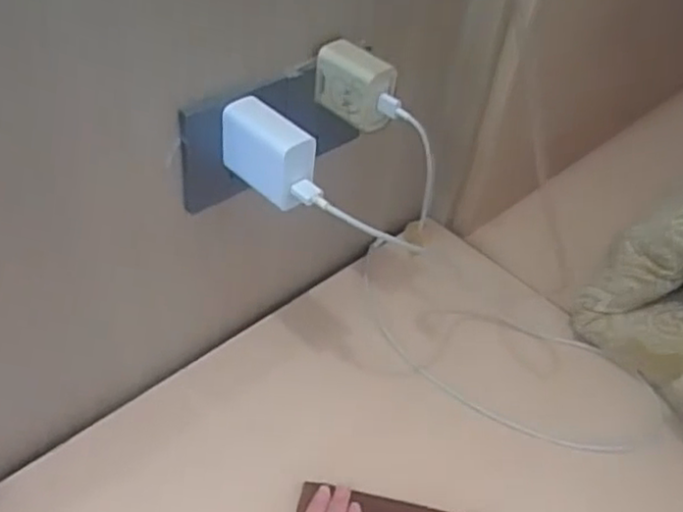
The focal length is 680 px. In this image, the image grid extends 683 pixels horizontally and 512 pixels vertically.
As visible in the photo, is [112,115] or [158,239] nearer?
[112,115]

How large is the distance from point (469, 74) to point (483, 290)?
8.22 inches

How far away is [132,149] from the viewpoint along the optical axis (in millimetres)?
425

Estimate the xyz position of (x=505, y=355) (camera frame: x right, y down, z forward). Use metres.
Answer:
(0.149, 0.090, 0.619)

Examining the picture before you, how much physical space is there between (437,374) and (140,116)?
337 mm

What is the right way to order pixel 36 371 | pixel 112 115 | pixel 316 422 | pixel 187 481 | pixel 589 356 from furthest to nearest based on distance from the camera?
pixel 589 356, pixel 316 422, pixel 187 481, pixel 36 371, pixel 112 115

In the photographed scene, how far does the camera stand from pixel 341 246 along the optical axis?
66.1 centimetres

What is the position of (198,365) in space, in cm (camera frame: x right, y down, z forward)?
(-12.2, 9.4, 58.6)

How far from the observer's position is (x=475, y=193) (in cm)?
72.4

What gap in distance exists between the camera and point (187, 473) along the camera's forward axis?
52.7cm

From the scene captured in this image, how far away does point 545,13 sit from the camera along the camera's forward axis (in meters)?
1.166

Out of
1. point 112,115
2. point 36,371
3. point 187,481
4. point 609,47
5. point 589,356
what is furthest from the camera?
point 609,47

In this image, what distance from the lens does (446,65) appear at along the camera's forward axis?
0.642 metres

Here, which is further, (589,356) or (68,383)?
(589,356)

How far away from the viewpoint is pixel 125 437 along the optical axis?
0.530 m

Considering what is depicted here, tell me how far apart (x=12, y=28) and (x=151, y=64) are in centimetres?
7.7

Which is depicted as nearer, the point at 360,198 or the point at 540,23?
the point at 360,198

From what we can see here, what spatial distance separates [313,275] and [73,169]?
0.930 feet

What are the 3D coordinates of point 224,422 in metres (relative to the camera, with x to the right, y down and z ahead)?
(-0.096, 0.136, 0.560)

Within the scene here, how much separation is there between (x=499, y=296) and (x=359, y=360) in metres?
0.161

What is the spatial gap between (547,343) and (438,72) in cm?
27.6

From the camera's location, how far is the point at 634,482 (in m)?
0.533

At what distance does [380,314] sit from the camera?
0.646 metres
